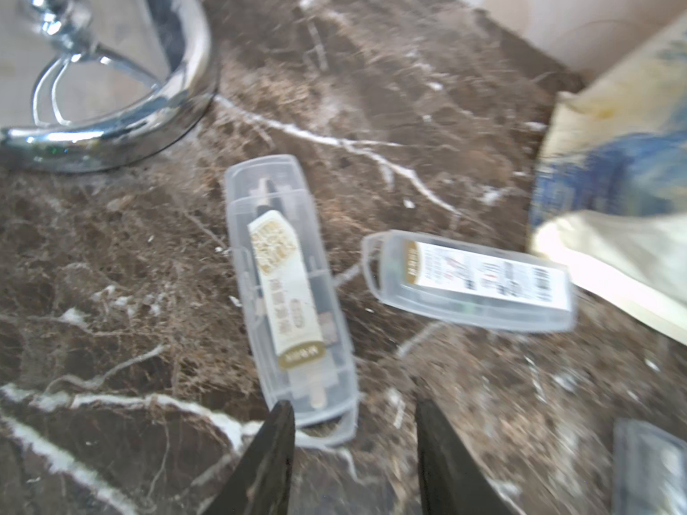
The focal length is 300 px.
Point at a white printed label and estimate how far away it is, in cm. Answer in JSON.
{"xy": [459, 271], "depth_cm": 17.4}
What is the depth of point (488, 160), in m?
0.231
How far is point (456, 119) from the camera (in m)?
0.235
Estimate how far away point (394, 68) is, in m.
0.234
